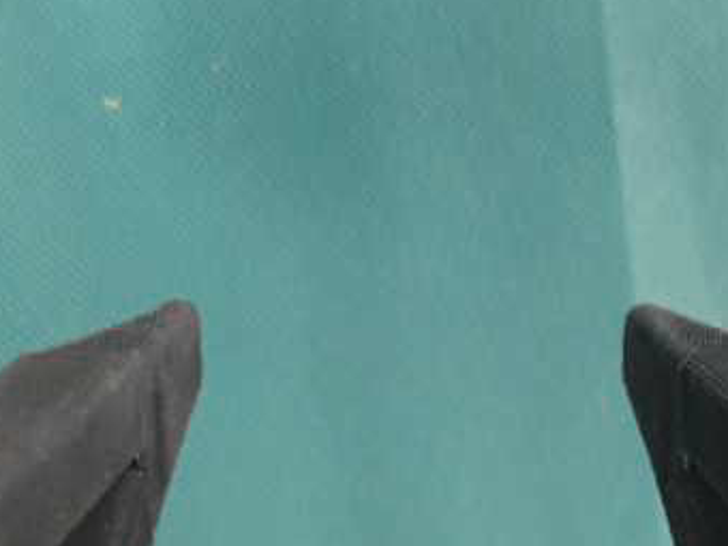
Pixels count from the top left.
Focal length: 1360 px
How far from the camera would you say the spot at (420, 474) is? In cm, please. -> 23.9
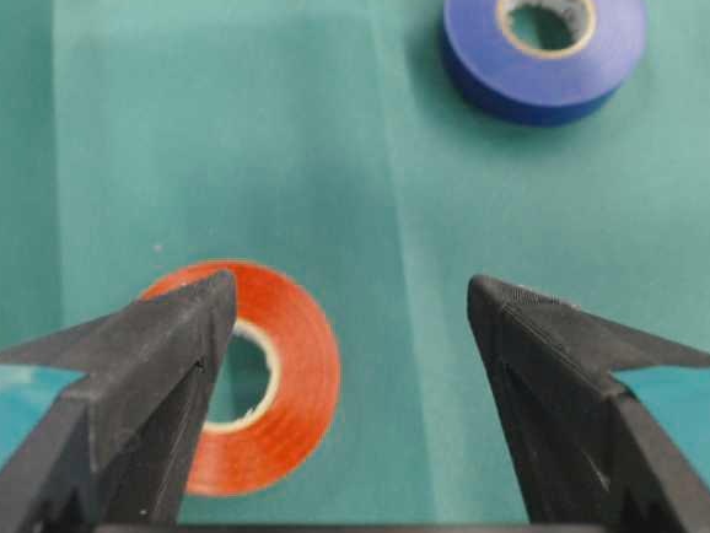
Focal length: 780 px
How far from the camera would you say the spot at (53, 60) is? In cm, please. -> 29.5
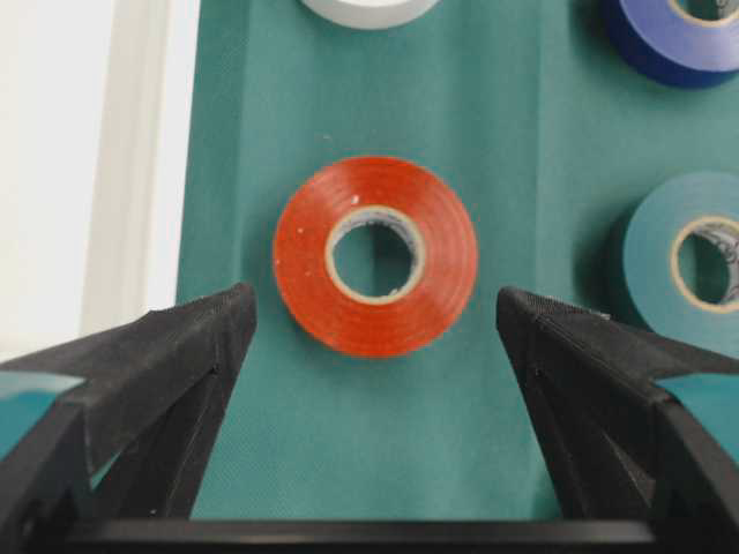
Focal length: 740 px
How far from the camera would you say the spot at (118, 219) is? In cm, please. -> 27.8
